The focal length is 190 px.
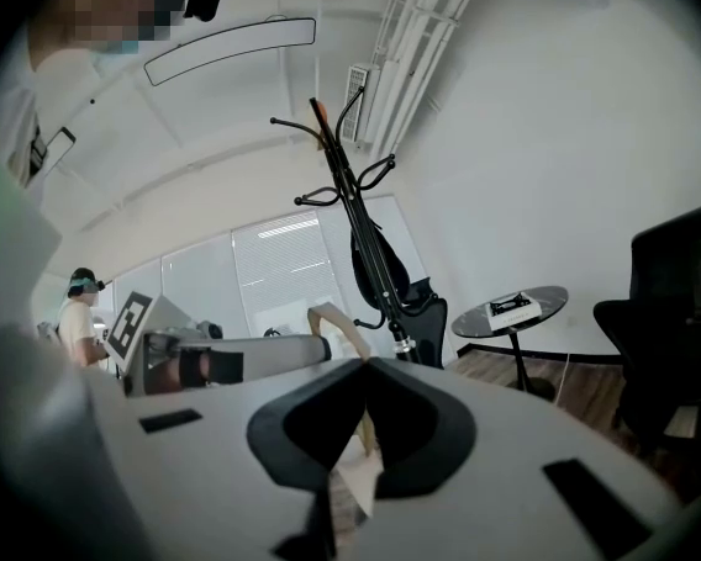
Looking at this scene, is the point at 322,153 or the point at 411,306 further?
the point at 322,153

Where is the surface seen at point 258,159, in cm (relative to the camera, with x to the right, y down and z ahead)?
(-130.4, -164.9, 215.5)

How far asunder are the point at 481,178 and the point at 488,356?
194.4 cm

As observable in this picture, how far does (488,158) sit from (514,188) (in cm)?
35.6

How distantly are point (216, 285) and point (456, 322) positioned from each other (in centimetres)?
241.2

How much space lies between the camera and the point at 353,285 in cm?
207.1

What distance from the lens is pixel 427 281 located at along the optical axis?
1262mm

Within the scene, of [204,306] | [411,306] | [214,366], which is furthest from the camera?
[204,306]

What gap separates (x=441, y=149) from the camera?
5.267ft

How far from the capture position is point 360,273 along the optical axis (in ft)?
1.64

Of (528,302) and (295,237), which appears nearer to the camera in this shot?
(528,302)

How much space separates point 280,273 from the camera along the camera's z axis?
2000 mm

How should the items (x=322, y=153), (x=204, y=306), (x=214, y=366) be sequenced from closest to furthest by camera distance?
(x=214, y=366), (x=204, y=306), (x=322, y=153)

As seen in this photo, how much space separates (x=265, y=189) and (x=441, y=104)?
225.6cm

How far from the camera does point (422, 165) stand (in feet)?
6.48

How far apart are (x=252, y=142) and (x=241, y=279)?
6.010 feet

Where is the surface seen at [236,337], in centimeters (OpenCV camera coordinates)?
(-124.7, 63.1, 185.7)

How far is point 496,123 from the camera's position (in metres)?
0.92

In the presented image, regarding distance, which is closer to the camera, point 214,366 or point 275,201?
point 214,366

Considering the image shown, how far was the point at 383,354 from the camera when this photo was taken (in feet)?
6.44

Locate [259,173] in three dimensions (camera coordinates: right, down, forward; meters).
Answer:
(-1.231, -1.405, 2.132)

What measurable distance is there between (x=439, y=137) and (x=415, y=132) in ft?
1.52

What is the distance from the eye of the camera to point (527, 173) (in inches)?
34.88
